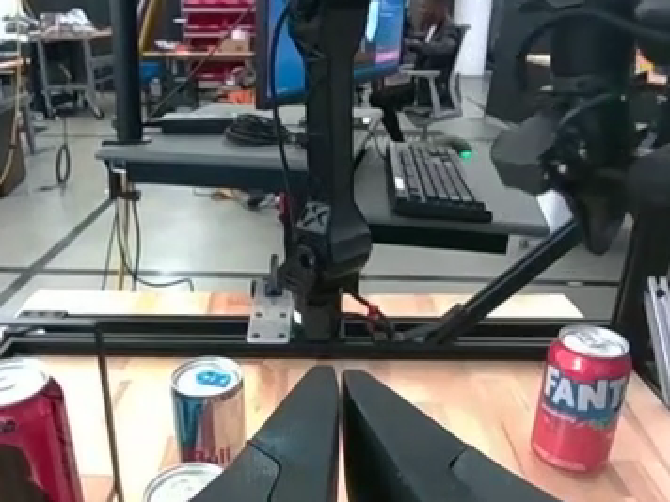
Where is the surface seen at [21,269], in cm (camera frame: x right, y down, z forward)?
(-154.6, 9.1, 287.4)

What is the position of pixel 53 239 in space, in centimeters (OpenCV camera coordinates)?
(-154.8, -6.3, 323.1)

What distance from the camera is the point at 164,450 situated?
21.45 inches

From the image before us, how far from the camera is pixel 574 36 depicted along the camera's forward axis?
0.449 metres

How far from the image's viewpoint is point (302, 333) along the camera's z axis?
0.722 meters

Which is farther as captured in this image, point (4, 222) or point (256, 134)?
point (4, 222)

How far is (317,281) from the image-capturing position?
67.1 centimetres

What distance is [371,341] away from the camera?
2.340ft

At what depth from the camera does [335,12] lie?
578 millimetres

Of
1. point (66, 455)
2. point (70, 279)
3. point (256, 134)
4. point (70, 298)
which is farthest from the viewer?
point (70, 279)

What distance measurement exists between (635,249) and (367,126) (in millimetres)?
808

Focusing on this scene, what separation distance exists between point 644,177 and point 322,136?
11.87 inches

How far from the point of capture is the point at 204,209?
148.18 inches

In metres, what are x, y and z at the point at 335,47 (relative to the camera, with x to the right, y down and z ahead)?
(-0.001, -0.193, 0.593)

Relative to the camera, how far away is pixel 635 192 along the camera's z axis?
443 mm

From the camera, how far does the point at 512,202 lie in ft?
3.550

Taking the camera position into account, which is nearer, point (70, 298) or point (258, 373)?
point (258, 373)

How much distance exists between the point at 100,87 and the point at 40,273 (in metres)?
3.432

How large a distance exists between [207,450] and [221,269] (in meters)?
2.574

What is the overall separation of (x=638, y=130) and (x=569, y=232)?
0.212m

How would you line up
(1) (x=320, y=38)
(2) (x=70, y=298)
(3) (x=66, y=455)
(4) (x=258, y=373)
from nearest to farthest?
1. (3) (x=66, y=455)
2. (1) (x=320, y=38)
3. (4) (x=258, y=373)
4. (2) (x=70, y=298)

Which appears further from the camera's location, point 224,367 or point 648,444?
point 648,444

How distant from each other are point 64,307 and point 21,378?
0.452m
